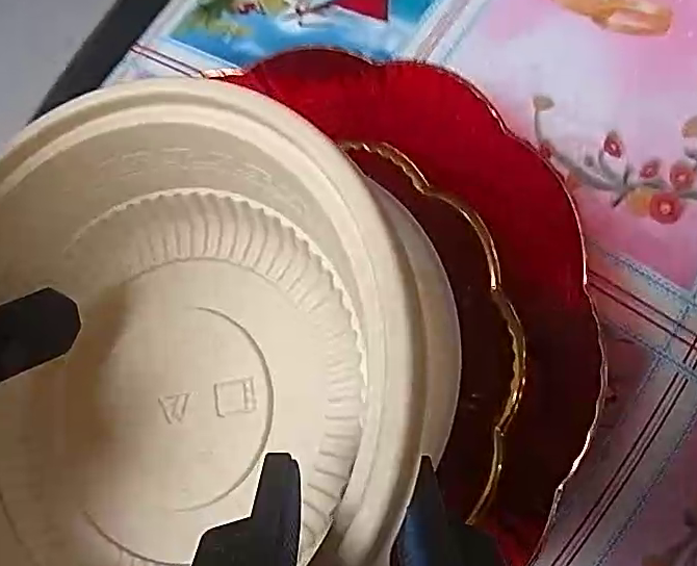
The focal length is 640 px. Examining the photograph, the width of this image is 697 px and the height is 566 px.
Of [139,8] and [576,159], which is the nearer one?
[576,159]

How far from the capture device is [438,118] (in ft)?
0.638

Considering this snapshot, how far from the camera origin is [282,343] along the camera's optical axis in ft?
0.524

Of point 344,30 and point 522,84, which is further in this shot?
point 344,30

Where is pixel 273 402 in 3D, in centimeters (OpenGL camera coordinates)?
(-1.9, -3.0, -15.8)

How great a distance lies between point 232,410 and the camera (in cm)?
16.0

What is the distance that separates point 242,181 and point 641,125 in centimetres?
14.9

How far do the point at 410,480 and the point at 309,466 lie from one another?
0.169 feet

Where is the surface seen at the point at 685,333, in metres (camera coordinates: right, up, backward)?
(0.109, -0.016, -0.187)

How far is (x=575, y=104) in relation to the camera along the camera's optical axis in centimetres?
22.4

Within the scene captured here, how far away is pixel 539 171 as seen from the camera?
0.171 m

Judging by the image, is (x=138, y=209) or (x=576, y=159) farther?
(x=576, y=159)

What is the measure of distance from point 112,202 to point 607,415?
0.162 meters

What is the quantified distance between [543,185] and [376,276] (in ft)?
0.261

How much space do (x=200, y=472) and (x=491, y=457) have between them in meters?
0.078

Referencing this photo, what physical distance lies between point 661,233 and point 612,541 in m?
0.103

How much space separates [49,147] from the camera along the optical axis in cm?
15.5

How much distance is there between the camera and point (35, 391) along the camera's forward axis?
17.0cm

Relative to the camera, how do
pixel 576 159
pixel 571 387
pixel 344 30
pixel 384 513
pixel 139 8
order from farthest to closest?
1. pixel 139 8
2. pixel 344 30
3. pixel 576 159
4. pixel 571 387
5. pixel 384 513

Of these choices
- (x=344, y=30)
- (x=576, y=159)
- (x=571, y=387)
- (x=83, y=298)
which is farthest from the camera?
(x=344, y=30)

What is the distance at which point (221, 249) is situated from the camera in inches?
6.60

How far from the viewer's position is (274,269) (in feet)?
0.534

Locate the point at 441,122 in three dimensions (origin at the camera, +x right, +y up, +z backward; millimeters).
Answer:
(29, 50, -194)
